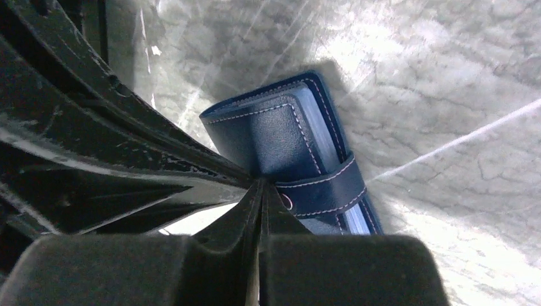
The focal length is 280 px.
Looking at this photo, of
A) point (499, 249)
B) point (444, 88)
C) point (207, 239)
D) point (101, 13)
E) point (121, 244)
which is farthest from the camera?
point (101, 13)

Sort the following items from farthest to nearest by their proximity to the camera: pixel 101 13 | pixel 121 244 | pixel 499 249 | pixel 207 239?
pixel 101 13, pixel 499 249, pixel 207 239, pixel 121 244

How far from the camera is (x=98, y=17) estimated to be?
174mm

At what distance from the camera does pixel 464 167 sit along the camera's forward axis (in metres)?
0.110

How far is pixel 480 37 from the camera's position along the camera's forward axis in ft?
0.280

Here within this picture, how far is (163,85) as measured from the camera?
188 mm

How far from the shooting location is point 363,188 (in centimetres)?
13.5

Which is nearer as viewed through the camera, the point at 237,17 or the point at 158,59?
the point at 237,17

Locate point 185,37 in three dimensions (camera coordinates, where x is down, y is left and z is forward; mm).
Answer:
(-64, 47, 153)

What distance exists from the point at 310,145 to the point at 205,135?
9.7 centimetres

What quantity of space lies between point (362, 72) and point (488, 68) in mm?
41

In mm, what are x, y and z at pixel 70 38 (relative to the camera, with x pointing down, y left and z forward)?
(-37, 64, 89)

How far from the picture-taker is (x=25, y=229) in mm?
94

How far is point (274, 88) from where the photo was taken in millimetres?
136

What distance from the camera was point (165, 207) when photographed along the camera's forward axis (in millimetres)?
137

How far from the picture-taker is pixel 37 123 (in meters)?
0.069

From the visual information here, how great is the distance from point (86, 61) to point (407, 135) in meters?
0.123

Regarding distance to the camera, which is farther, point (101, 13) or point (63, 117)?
point (101, 13)

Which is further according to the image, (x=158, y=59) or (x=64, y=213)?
(x=158, y=59)

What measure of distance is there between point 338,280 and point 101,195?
0.376ft

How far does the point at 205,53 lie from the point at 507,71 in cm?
13.2

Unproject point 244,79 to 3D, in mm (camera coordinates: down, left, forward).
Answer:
(-39, 13, 147)

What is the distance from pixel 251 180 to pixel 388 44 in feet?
0.292
